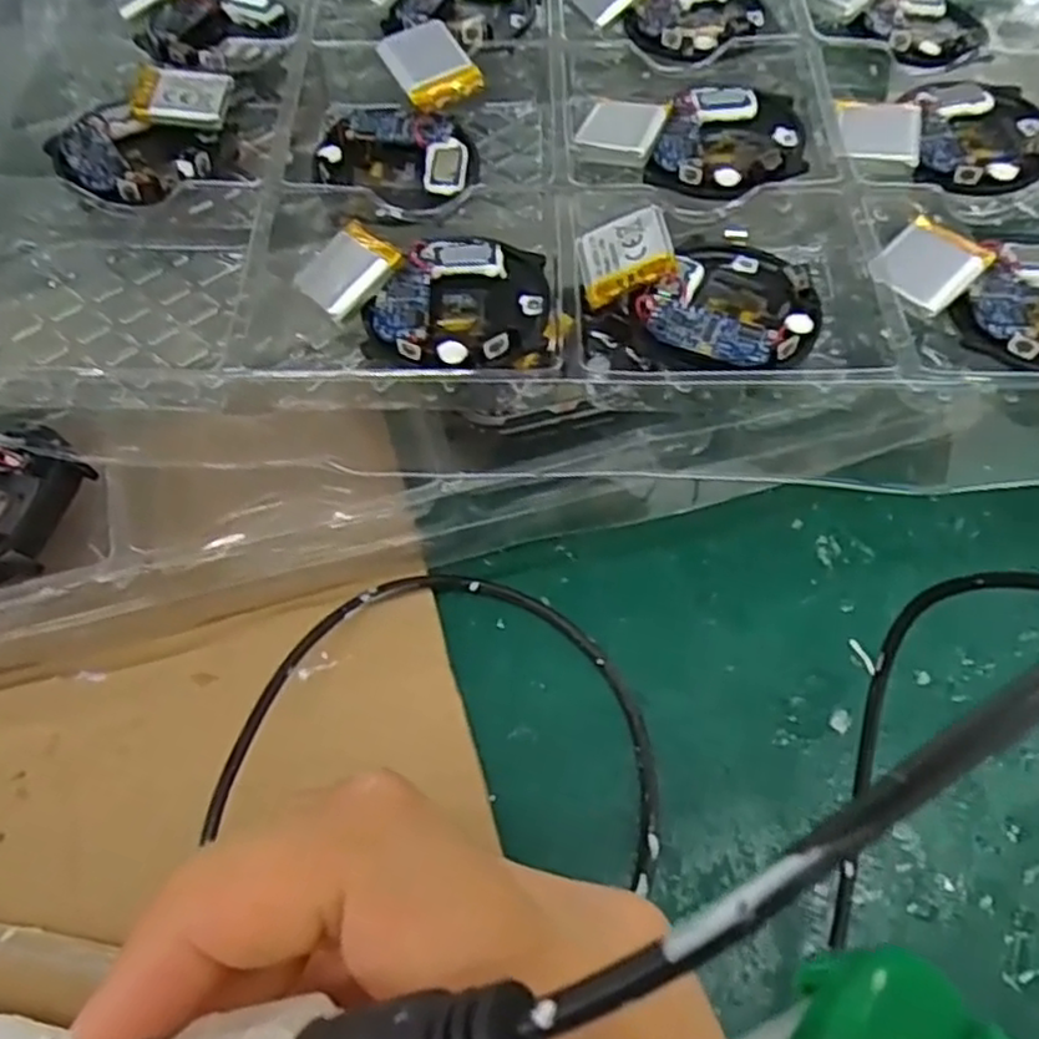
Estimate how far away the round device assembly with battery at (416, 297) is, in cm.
19.5
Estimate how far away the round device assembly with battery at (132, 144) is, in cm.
22.2
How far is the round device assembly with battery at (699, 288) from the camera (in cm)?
19.4
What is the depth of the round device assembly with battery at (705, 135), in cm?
22.1
